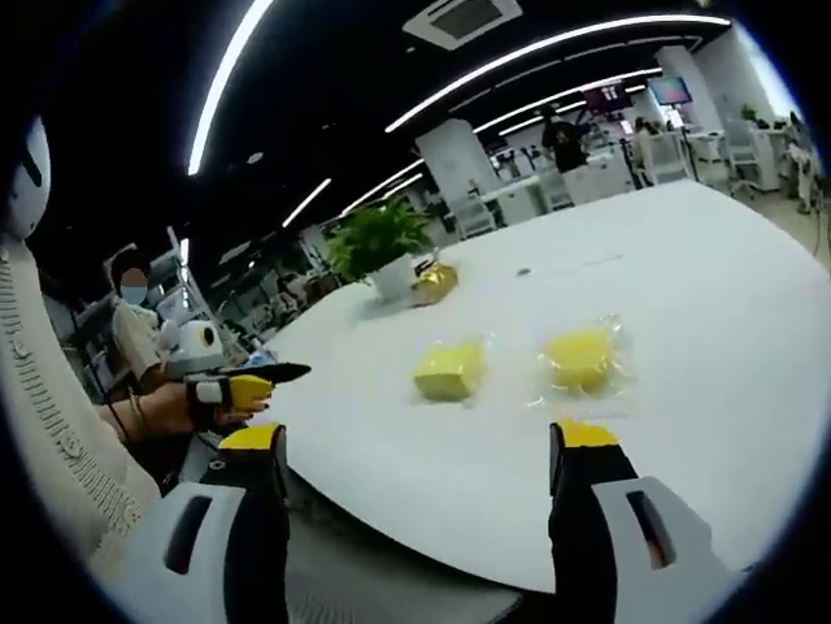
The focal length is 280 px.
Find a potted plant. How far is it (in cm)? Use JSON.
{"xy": [377, 239], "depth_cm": 84.6}
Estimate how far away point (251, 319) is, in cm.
505.5
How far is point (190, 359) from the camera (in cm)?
23.3
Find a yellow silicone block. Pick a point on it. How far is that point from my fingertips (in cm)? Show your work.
Where the fingertips would meet: pixel (439, 420), depth: about 12.8 cm
Yellow silicone block: pixel (448, 376), depth: about 35.8 cm
Forward = object depth - fingertip depth = 35.8 - 12.8 = 23.0 cm
Right of the fingertips: about 3.1 cm
Down from the fingertips: about 3.6 cm
Distance = sqrt(forward^2 + right^2 + down^2) = sqrt(23.0^2 + 3.1^2 + 3.6^2) = 23.5 cm
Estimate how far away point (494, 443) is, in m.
0.265
